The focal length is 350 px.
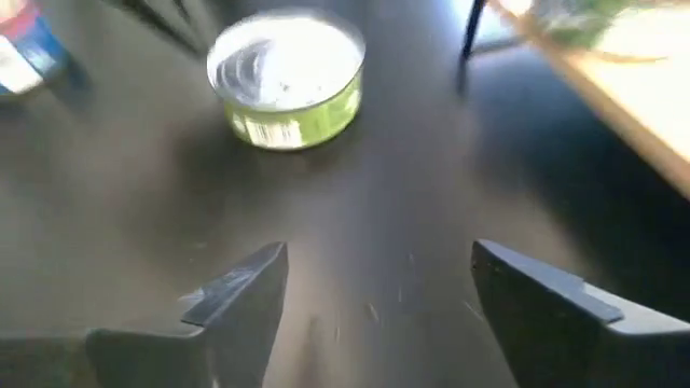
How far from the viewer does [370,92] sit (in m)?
0.23

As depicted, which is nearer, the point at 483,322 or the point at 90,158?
the point at 483,322

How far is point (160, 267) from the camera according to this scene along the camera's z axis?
0.16 m

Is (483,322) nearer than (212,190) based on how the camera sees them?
Yes

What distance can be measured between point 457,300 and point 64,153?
0.750ft

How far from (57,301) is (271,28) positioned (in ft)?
0.58

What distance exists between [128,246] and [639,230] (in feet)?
0.80

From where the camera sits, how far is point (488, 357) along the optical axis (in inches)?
5.36

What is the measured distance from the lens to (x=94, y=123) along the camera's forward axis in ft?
0.70

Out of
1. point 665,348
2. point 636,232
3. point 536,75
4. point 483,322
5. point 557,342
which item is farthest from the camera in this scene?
point 536,75

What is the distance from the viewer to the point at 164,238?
16.8 cm

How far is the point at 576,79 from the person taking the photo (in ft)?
0.59

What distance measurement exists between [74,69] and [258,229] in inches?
7.93

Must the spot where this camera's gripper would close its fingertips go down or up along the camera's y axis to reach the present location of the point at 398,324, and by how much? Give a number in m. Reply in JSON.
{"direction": "down", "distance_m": 0.034}

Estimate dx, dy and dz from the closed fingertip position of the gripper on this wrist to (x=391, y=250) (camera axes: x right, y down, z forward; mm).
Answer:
(8, 7, 54)

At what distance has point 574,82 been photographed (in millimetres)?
182

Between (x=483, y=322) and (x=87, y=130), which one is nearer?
(x=483, y=322)

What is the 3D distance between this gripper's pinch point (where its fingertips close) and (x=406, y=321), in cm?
5.0

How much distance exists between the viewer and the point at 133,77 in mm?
242

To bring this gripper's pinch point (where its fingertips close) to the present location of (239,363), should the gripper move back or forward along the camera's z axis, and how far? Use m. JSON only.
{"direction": "back", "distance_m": 0.038}

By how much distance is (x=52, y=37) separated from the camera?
23.9cm

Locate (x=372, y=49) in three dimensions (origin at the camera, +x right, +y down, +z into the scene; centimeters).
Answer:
(1.5, -10.8, 25.7)

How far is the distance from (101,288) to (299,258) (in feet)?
0.29

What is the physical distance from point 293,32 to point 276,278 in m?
0.17

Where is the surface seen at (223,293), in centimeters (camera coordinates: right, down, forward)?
(-2.5, 1.9, 6.9)

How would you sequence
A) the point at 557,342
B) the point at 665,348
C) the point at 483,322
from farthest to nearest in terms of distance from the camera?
1. the point at 483,322
2. the point at 557,342
3. the point at 665,348

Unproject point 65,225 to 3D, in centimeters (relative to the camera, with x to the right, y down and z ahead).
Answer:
(-14.3, 1.5, 17.3)
